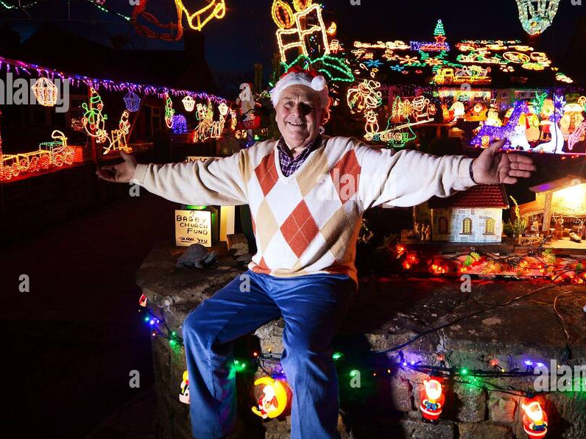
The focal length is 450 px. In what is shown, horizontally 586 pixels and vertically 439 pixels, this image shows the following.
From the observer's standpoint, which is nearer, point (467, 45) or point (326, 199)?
point (326, 199)

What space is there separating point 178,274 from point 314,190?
1.67 metres

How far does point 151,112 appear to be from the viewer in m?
27.7

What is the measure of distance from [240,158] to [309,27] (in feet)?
7.67

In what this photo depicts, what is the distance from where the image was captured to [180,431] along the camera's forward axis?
12.3 feet

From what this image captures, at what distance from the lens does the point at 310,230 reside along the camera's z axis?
2.96 meters

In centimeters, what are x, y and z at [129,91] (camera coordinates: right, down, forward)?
(-603, -483, 1824)

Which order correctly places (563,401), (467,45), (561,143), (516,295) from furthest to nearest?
(467,45), (561,143), (516,295), (563,401)

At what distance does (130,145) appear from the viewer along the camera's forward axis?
18514 millimetres

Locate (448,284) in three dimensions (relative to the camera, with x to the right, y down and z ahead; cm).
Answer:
(132, 55, 369)

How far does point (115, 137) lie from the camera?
16.3m

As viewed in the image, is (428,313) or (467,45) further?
(467,45)

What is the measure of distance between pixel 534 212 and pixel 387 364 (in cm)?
274

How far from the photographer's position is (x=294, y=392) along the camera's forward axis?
8.02 ft

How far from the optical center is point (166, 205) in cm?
1483

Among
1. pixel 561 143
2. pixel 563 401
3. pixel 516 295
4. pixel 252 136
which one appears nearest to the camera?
pixel 563 401

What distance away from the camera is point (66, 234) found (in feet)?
37.7

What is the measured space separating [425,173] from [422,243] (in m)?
1.74

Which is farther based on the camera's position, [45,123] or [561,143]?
[45,123]

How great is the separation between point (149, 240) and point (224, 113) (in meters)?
15.8

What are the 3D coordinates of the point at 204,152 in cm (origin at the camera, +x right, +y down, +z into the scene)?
(-381, -297, 2092)

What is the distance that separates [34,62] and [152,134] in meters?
6.94

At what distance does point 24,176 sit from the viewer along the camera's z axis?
11.3 metres
